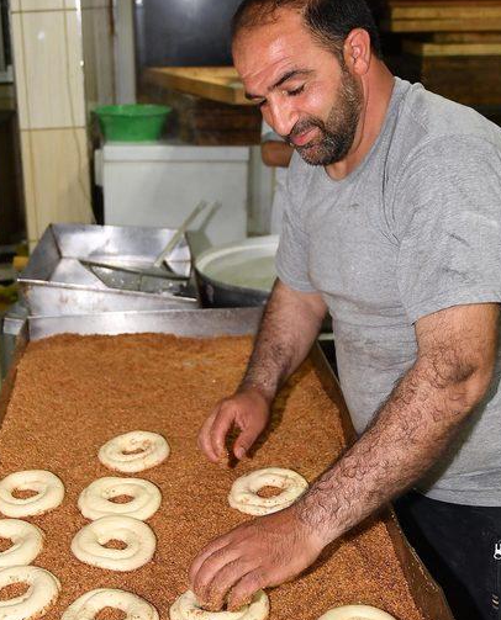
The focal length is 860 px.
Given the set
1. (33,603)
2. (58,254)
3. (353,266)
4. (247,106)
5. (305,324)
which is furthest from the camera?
(247,106)

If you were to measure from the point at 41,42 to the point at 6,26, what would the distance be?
75.0 inches

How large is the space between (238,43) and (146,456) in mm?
943

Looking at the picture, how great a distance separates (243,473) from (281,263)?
1.82ft

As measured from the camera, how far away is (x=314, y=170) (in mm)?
1940

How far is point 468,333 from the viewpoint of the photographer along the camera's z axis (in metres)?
1.38

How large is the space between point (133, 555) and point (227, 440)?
560mm

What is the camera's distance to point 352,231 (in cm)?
175

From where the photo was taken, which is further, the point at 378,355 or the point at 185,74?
the point at 185,74

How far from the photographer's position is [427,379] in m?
1.41

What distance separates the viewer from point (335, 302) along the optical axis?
1.91m

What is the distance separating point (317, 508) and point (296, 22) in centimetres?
86

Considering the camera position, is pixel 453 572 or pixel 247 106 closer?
pixel 453 572

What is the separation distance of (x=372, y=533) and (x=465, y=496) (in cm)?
30

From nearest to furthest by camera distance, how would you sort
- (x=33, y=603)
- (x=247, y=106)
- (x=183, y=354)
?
(x=33, y=603) → (x=183, y=354) → (x=247, y=106)

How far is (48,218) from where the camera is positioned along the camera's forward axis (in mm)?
4293

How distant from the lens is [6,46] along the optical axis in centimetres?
585

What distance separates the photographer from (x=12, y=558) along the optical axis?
63.4 inches

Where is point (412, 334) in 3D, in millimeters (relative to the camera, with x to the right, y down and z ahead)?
(334, 52, 1791)

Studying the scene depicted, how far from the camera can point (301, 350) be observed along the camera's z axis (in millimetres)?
2233

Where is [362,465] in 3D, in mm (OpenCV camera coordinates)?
(183, 255, 1412)

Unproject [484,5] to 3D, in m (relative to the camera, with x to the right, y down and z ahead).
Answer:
(1.16, -1.51, 4.40)

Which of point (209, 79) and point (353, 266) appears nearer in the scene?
point (353, 266)
